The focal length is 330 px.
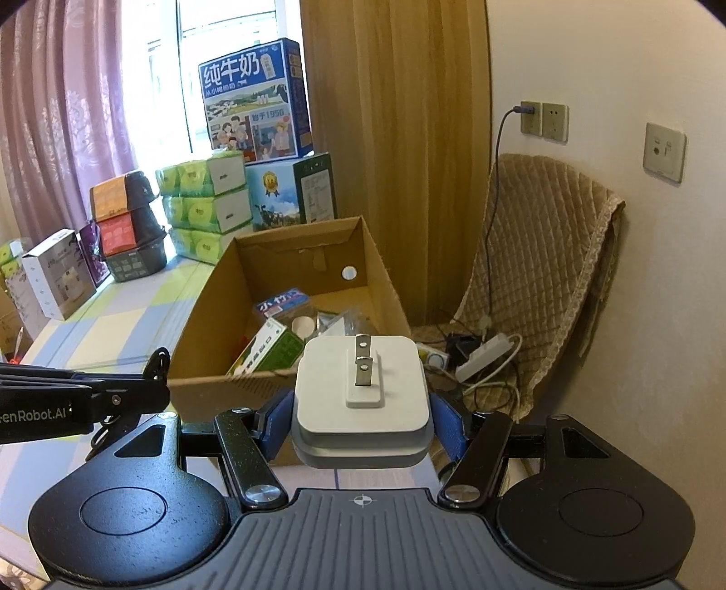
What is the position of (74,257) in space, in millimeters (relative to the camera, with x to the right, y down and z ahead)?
(-711, -140, 615)

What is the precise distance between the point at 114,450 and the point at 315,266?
0.51 metres

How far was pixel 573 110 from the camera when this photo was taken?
0.51m

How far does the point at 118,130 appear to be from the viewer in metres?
1.17

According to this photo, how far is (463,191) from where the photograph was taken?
0.92m

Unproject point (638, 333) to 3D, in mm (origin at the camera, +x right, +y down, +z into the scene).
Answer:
(532, 38, 491)

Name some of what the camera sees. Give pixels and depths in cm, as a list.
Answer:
- box (199, 317): 35.0 cm
- white plug (360, 400): 12.2 cm

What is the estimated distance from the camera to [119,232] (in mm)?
655

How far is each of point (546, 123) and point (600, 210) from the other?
28.7 centimetres

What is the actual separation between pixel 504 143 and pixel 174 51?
5.648 ft

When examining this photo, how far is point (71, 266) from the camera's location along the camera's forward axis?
608mm

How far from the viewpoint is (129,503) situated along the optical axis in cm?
4.5

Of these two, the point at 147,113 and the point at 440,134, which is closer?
the point at 440,134

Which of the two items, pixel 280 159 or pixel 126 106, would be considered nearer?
pixel 280 159

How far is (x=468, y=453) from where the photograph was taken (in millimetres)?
73

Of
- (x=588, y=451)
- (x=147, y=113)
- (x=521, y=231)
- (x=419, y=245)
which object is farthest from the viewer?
(x=147, y=113)

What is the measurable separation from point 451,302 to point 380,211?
1.364 feet

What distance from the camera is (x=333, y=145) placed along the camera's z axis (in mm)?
779
